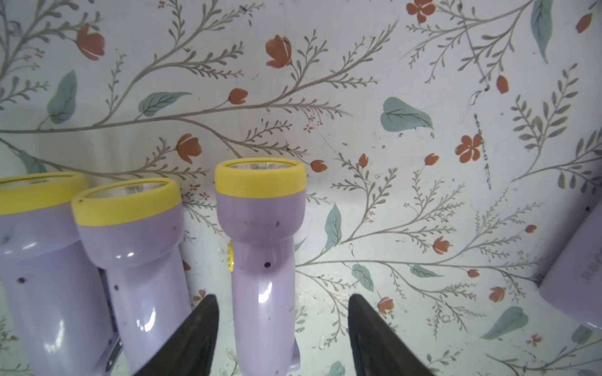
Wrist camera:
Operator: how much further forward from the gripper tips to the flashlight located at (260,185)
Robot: approximately 1.6 cm
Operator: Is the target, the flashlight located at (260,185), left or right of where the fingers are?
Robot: left
